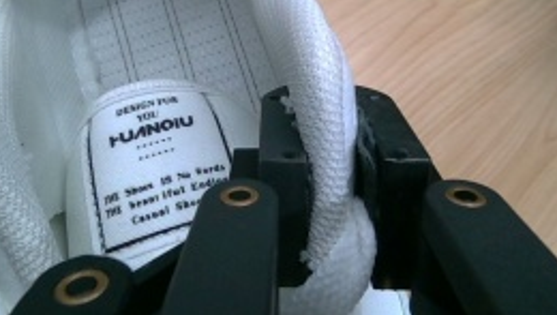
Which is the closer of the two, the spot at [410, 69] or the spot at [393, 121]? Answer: The spot at [393, 121].
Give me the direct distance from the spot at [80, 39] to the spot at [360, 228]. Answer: 0.126 m.
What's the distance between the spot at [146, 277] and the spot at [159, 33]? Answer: 0.115 m.
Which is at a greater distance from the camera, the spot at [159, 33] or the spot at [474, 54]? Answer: The spot at [474, 54].
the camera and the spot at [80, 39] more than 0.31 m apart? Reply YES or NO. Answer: NO.
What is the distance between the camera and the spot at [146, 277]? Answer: 0.067 m.
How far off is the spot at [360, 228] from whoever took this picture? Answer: 0.082 m.
